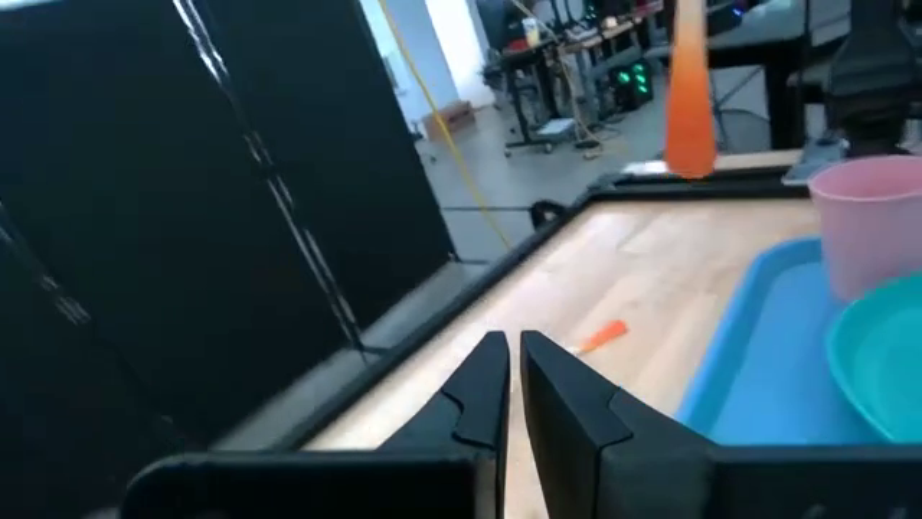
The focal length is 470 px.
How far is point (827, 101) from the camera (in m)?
0.534
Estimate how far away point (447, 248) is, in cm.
286.5
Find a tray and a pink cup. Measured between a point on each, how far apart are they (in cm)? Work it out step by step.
Tray: at (764, 395), depth ≈ 34.9 cm
Pink cup: at (856, 201), depth ≈ 34.6 cm
Difference in the image plane ≈ 16.2 cm
Depth difference = 34.9 - 34.6 = 0.3 cm
Distance = √(difference in the image plane² + depth difference²) = √(16.2² + 0.3²) = 16.2 cm
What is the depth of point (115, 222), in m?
1.733
